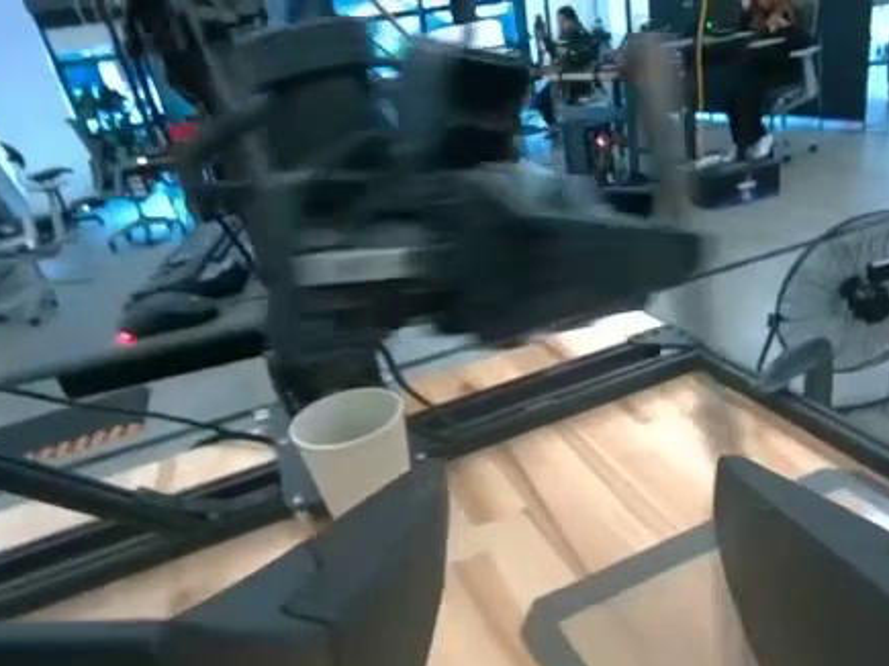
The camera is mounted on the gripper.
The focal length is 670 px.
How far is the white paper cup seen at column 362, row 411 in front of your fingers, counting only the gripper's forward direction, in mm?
381mm

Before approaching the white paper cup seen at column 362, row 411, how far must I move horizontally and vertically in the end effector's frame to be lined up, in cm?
13.8cm left, 15.7cm down

